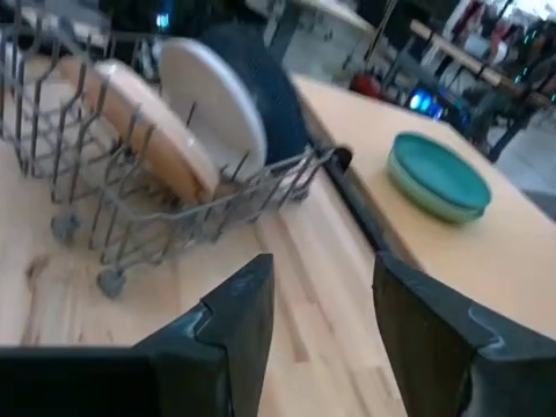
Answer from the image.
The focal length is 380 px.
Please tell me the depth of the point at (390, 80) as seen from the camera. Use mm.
3332 millimetres.
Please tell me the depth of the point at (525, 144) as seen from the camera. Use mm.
4208 millimetres.
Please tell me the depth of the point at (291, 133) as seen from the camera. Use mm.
468 millimetres.
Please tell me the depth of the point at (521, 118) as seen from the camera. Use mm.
3218 millimetres.
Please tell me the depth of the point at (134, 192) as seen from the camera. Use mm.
463 millimetres.
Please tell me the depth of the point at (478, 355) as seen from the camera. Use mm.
59 millimetres.
